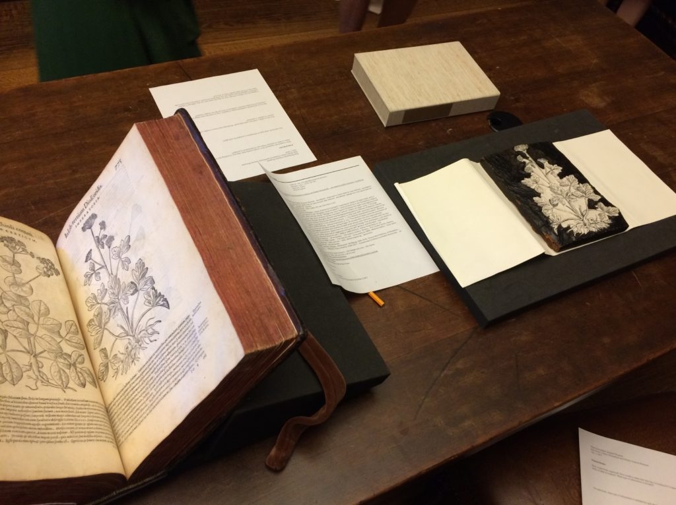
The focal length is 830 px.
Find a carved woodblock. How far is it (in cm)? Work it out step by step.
Location: (553, 195)
Opposite edges: (495, 153), (611, 234)
Span in the image = √((611 − 495)² + (234 − 153)²) = 141 px
True span ≈ 20.2 cm
Distance from the camera = focal length × true span / span in the image = 830 × 20.2 / 141 = 118.9 cm
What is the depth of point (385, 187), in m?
1.194
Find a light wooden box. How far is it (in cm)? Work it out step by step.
Location: (424, 82)
Opposite edges: (355, 77), (497, 89)
Span in the image = √((497 − 355)² + (89 − 77)²) = 143 px
True span ≈ 22.9 cm
Distance from the camera = focal length × true span / span in the image = 830 × 22.9 / 143 = 132.9 cm
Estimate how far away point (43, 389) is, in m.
0.818
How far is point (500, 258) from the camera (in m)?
1.114
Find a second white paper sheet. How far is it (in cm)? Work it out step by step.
Location: (354, 225)
Opposite edges: (269, 171), (410, 279)
Span in the image = √((410 − 269)² + (279 − 171)²) = 178 px
True span ≈ 24.5 cm
Distance from the camera = focal length × true span / span in the image = 830 × 24.5 / 178 = 114.2 cm
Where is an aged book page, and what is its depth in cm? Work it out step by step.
Location: (143, 302)
Opposite edges: (119, 148), (168, 434)
Span in the image = √((168 − 119)² + (434 − 148)²) = 290 px
True span ≈ 29.8 cm
Distance from the camera = focal length × true span / span in the image = 830 × 29.8 / 290 = 85.3 cm
